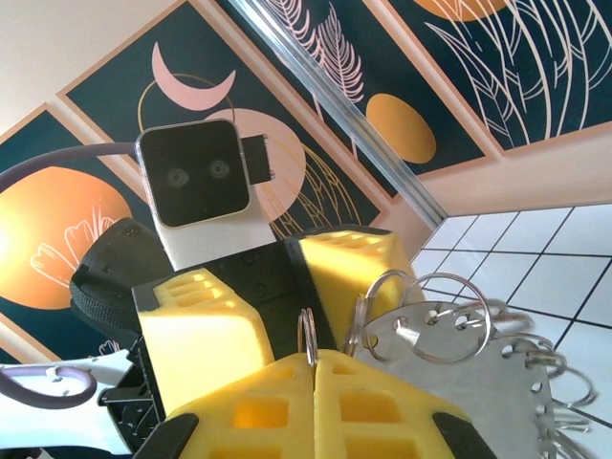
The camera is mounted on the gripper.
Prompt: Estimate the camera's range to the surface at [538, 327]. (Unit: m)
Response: about 0.464 metres

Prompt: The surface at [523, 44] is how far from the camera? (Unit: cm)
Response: about 47.6 centimetres

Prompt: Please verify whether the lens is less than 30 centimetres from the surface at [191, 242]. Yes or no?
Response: yes

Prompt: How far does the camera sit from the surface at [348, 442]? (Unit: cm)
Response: about 5.7 centimetres

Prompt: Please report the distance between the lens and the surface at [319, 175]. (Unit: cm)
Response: about 84.3 centimetres

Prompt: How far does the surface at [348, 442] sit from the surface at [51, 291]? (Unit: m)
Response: about 0.782 metres

